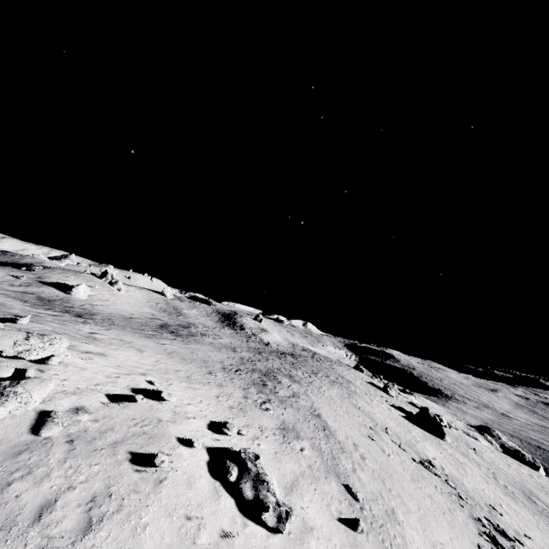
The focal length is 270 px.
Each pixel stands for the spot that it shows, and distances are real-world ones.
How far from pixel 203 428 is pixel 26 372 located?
7536 mm

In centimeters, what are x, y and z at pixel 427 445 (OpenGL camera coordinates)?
(1830, -2046, -3281)

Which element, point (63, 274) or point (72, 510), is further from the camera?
point (63, 274)

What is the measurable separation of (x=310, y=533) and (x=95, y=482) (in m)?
8.22

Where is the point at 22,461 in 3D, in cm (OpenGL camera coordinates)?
(-690, -511, -752)

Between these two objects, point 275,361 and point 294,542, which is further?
point 275,361

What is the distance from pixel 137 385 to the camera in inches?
547

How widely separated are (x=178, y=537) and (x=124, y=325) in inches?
1215

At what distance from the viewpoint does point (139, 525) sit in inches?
292

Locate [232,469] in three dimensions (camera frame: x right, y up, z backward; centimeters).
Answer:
(-160, -751, -1056)

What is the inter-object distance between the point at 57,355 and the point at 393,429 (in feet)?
113

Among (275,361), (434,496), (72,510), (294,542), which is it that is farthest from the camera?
(275,361)

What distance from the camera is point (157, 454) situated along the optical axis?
9.33 meters

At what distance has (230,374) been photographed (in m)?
26.6

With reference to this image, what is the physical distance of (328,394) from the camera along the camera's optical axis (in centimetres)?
3350

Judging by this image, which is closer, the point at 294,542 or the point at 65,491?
the point at 65,491

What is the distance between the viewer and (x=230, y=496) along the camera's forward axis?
9977 mm

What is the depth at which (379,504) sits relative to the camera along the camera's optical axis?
15656 millimetres

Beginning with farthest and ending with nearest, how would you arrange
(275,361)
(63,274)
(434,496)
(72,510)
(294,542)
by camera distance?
(63,274) → (275,361) → (434,496) → (294,542) → (72,510)

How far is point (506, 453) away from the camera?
53.5 metres

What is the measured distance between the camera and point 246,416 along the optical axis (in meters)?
17.9

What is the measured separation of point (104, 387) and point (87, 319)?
20939mm

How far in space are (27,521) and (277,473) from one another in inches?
381
